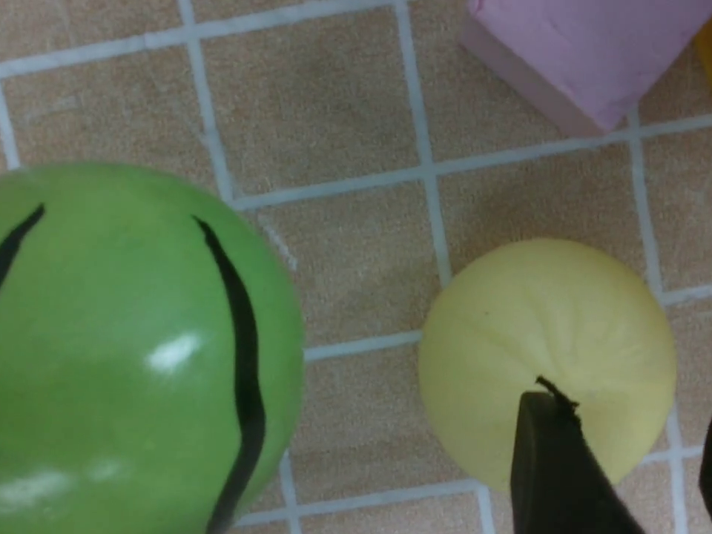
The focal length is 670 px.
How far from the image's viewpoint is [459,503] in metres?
0.171

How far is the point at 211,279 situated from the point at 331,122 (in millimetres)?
67

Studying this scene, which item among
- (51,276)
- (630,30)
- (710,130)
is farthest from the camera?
(710,130)

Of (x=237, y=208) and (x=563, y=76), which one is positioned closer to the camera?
(x=563, y=76)

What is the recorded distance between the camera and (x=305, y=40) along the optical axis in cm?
15.7

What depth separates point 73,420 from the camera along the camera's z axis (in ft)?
0.317

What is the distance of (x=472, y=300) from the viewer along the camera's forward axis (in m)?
0.137

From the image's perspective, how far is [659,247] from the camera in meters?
0.160

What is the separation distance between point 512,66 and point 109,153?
96 millimetres

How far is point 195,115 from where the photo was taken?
0.161 m

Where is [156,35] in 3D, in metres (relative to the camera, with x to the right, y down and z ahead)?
(-0.047, -0.054, 0.159)

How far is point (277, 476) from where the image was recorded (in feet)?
0.567

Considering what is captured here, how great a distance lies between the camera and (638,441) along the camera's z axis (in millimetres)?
136

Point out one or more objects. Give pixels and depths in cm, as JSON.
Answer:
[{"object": "bun", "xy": [526, 334], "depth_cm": 13.1}, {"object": "pink cube", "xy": [585, 52], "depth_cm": 12.2}]

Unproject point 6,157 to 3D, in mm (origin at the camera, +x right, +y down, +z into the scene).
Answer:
(-84, -26, 164)

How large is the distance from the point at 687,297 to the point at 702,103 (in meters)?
0.046

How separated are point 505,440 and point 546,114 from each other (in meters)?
0.074

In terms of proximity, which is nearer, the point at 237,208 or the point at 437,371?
the point at 437,371
